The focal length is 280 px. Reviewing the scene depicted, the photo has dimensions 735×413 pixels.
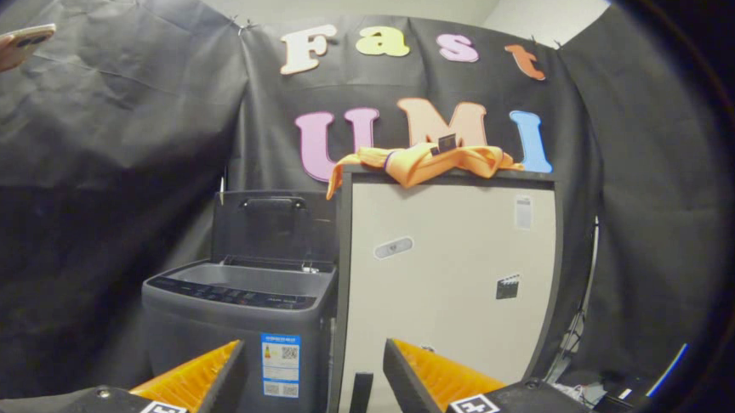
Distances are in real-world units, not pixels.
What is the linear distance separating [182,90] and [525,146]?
4.114 feet

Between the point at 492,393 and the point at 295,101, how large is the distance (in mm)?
1139

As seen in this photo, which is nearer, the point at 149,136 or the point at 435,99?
the point at 149,136

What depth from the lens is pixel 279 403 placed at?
0.360m

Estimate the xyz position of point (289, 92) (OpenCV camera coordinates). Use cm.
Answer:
(-29.3, -54.2, 101.8)

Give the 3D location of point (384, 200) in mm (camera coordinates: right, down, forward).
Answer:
(25, -10, 410)

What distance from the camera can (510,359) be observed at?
38.6 centimetres

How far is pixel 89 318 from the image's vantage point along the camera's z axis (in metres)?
0.370

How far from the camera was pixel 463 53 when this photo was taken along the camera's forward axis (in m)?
1.090

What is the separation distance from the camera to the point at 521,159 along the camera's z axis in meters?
0.968

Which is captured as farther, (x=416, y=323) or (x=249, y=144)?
(x=249, y=144)

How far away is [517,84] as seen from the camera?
1.052 meters

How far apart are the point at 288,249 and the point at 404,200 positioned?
0.399 meters

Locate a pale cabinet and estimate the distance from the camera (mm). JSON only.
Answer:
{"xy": [448, 297], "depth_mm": 396}

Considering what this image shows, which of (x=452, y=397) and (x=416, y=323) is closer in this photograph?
(x=452, y=397)

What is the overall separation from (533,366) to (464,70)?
48.58 inches

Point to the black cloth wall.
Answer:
(65, 212)

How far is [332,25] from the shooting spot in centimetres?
108.8

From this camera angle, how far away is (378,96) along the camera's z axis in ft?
3.297
